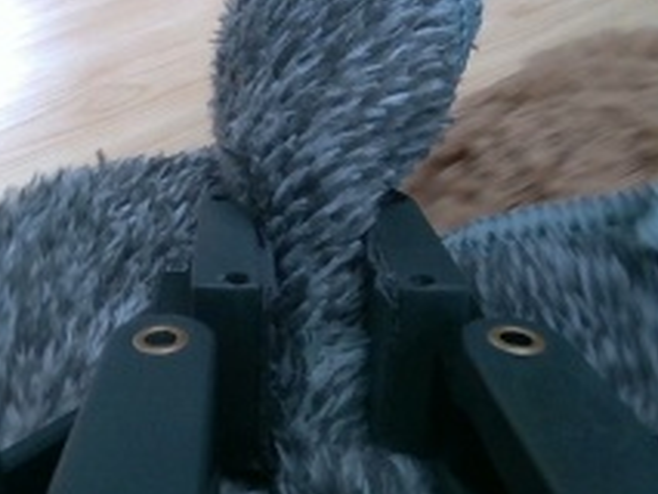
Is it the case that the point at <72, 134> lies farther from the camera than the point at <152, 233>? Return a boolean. True
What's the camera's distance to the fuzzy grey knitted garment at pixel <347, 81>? About 9.6 cm
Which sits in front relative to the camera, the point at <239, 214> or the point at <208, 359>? The point at <208, 359>
